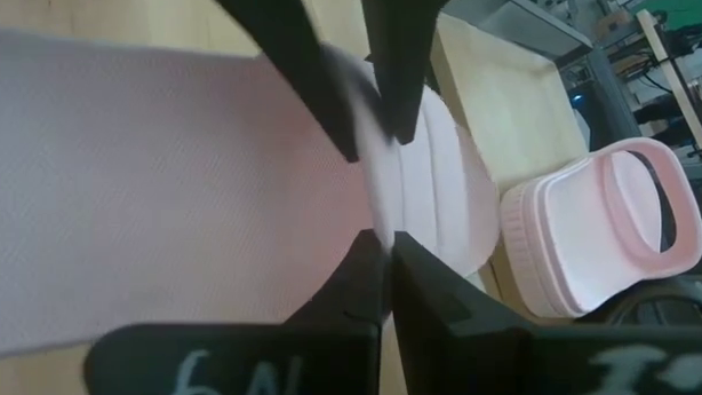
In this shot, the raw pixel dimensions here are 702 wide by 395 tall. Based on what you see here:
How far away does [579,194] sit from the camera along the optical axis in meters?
0.24

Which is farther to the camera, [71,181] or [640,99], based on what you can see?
[640,99]

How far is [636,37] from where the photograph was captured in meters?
2.50

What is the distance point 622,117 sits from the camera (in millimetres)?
2343

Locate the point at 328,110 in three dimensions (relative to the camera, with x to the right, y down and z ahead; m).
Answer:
(-0.006, -0.024, 0.103)

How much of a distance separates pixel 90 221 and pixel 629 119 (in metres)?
2.96

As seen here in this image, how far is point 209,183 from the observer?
0.14 metres

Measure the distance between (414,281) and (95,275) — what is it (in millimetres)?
98

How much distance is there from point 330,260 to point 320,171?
0.113 feet

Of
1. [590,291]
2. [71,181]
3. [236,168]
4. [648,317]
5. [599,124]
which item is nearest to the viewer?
[71,181]

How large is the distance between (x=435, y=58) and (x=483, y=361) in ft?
0.78

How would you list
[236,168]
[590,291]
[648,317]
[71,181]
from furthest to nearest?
[648,317], [590,291], [236,168], [71,181]

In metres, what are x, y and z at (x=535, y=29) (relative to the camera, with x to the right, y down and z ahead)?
(0.159, -0.145, 0.320)

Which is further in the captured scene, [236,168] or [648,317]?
[648,317]

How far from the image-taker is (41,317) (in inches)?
4.11

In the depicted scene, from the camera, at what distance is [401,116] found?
0.371ft

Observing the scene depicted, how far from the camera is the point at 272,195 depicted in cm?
14.3

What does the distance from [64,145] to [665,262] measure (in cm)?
34.7

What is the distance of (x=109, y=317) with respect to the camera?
0.11 m

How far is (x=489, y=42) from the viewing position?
0.30 meters

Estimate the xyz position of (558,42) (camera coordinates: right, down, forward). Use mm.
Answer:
(197, -146, 351)

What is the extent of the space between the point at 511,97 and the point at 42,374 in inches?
13.52

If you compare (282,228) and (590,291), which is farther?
(590,291)
